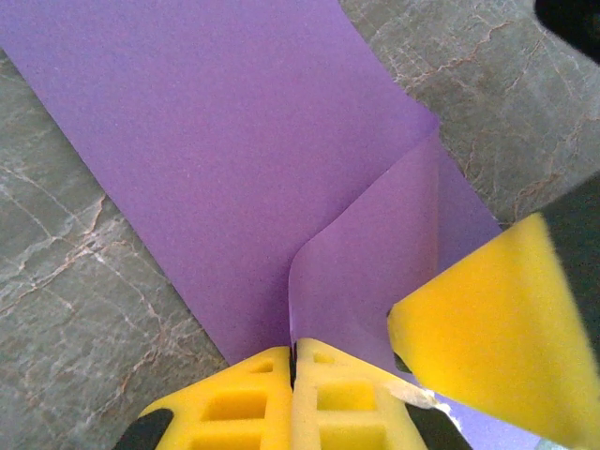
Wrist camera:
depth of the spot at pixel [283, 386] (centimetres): 7
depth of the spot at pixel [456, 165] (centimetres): 12
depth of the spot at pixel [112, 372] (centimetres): 8
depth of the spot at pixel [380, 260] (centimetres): 11
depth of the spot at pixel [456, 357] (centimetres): 7
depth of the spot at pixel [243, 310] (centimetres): 10
